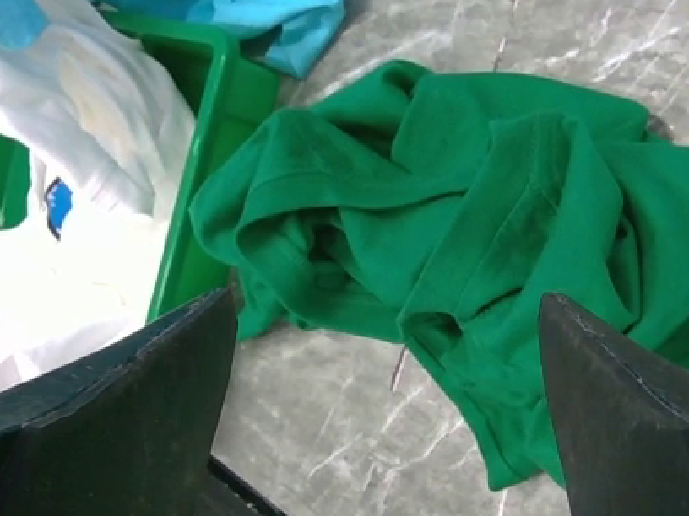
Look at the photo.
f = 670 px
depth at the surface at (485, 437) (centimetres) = 32.8
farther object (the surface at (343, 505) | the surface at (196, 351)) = surface at (343, 505)
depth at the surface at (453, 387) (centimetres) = 35.2
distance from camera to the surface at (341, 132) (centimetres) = 34.8
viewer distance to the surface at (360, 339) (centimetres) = 40.0
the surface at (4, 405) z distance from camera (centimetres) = 8.8
